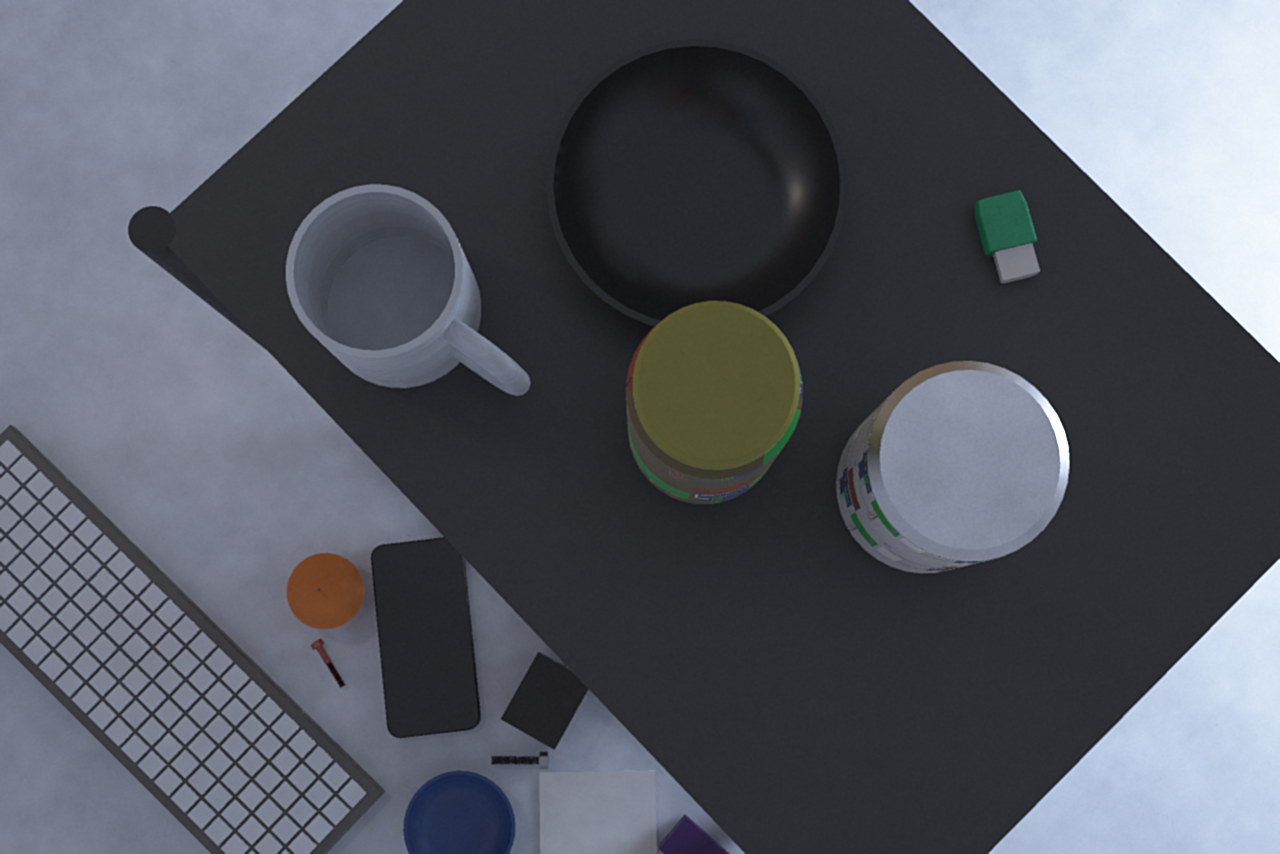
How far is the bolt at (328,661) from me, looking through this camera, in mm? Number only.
1401
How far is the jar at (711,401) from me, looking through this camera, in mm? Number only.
602
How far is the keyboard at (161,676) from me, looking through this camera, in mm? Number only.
1390
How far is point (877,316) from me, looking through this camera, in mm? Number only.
745
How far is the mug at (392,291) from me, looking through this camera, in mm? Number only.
742
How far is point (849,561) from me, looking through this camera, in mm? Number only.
732
